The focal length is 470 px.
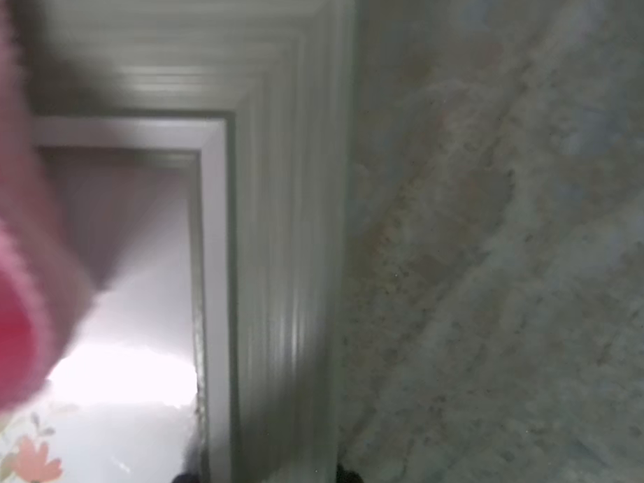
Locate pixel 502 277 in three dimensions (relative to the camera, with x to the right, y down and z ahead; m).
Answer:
(0.031, 0.006, 0.089)

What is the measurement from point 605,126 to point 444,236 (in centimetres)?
2.9

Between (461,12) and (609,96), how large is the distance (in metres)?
0.027

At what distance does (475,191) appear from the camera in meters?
0.085

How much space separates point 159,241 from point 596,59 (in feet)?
0.254

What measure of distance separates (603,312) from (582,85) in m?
0.038

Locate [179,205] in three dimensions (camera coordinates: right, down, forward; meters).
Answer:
(-0.026, -0.006, 0.083)

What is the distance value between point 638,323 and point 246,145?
0.075 meters

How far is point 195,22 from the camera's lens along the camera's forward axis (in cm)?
7.0

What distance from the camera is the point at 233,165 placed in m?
0.078

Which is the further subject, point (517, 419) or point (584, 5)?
point (517, 419)

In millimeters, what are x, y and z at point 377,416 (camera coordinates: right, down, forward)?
(10, 33, 97)

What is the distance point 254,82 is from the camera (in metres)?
0.074

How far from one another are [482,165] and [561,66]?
1.8 cm

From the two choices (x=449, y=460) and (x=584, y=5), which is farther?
(x=449, y=460)

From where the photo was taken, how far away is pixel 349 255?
0.087 meters

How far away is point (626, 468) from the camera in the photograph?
0.102 m

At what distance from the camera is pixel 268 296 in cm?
8.5

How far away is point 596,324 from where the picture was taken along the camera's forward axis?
0.093 m

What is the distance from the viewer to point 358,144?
0.266 feet
